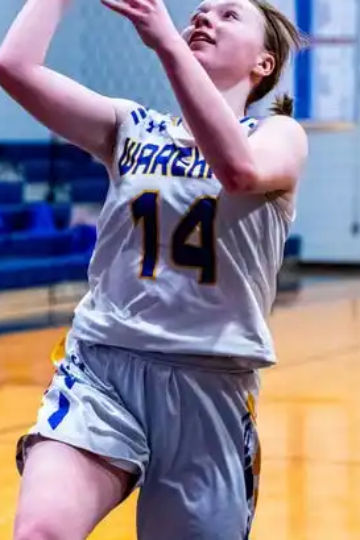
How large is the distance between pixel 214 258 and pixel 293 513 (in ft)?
12.6

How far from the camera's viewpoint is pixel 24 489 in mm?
3340

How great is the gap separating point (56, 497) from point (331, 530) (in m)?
3.76

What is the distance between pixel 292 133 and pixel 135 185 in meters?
0.34

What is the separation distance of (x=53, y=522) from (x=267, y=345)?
0.65m

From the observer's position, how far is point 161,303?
139 inches

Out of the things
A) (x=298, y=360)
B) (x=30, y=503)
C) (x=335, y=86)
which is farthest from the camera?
(x=335, y=86)

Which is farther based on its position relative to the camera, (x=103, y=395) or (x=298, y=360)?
(x=298, y=360)

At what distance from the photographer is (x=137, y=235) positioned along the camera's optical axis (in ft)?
11.7

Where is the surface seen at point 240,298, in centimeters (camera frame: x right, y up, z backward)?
(12, -6, -360)

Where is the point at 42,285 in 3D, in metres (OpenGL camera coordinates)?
(-1.33, -0.15, -17.13)

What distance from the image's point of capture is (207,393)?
3565 millimetres

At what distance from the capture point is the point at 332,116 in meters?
21.5

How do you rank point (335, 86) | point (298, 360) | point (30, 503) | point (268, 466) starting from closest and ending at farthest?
point (30, 503) → point (268, 466) → point (298, 360) → point (335, 86)

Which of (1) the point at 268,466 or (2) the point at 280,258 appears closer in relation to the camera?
(2) the point at 280,258

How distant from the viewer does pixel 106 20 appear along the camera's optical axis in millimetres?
21437

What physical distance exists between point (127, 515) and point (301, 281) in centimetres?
1276

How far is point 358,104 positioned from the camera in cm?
2144

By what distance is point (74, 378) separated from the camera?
359 centimetres

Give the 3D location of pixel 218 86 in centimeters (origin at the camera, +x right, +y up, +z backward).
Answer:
(8, 39, -374)

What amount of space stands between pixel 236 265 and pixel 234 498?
0.47 meters

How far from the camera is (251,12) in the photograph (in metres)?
3.76

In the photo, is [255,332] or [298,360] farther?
[298,360]
